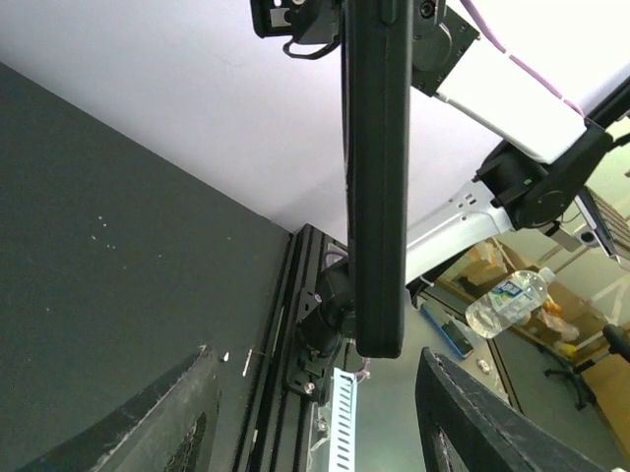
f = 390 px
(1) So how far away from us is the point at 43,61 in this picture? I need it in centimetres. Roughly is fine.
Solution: 66 centimetres
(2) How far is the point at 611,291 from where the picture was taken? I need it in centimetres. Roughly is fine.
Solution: 292 centimetres
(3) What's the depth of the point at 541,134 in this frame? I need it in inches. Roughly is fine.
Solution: 15 inches
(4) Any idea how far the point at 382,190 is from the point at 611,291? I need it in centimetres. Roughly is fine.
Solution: 364 centimetres
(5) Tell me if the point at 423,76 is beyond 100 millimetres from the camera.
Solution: Yes
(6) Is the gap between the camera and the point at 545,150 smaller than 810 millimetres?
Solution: Yes
